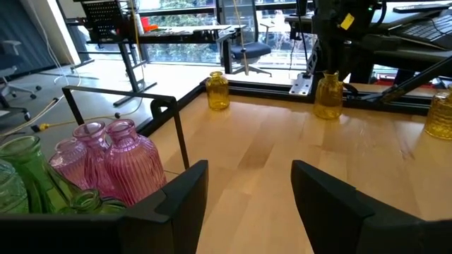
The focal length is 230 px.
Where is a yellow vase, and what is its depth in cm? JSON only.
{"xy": [217, 87], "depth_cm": 60.9}
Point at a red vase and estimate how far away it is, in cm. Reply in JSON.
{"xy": [134, 166], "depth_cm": 26.2}
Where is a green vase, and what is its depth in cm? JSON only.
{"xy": [51, 190], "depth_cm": 25.0}
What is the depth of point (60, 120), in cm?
250.3
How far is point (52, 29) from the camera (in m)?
3.748
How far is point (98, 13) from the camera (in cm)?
209.0
